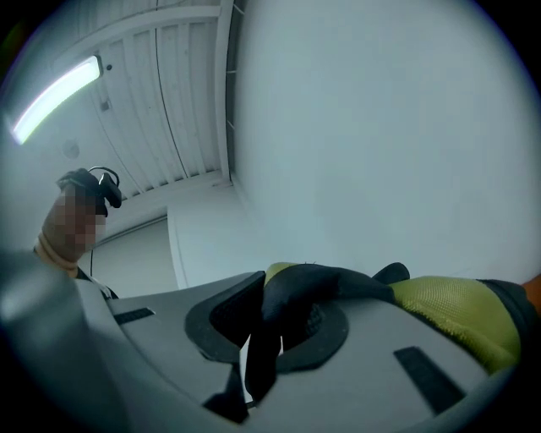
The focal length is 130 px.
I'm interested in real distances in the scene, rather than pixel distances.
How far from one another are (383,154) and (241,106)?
3.516 feet

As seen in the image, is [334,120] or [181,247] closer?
[334,120]

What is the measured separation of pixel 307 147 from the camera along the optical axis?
18.21 inches

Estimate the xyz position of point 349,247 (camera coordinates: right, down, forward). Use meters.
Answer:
(0.282, 0.123, 0.412)

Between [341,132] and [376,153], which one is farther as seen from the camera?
[341,132]

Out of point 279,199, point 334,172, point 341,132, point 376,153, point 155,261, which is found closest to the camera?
point 376,153

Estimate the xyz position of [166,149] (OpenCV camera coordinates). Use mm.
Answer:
(-1017, -625, 965)

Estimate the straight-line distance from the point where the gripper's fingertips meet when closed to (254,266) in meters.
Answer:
1.161

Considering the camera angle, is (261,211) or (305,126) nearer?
(305,126)

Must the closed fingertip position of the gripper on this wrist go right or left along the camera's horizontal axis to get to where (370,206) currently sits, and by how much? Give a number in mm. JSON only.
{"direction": "right", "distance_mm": 290}

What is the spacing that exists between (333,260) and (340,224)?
0.175m

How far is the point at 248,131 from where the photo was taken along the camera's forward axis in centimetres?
87.2

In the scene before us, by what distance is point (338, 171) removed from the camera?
0.376 m

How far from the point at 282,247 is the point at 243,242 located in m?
0.505

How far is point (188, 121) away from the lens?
89.2cm

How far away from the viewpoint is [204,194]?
4.738 feet

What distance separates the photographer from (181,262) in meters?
1.055

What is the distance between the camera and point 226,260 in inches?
45.38

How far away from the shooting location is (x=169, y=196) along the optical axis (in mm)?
1241

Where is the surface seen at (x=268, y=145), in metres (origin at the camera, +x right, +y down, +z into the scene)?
(-0.017, -0.407, 0.708)

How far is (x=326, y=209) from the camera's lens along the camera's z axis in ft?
1.547

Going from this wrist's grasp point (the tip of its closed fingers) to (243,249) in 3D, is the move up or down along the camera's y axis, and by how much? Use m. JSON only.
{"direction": "down", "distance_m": 0.310}

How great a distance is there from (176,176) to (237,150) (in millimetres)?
782

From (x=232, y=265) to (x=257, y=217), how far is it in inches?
20.59

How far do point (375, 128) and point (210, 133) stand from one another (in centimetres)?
136.7

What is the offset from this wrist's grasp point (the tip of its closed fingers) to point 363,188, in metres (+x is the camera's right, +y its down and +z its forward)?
(0.272, -0.125, 0.209)

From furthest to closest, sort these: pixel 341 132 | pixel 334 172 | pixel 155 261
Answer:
pixel 155 261 > pixel 334 172 > pixel 341 132
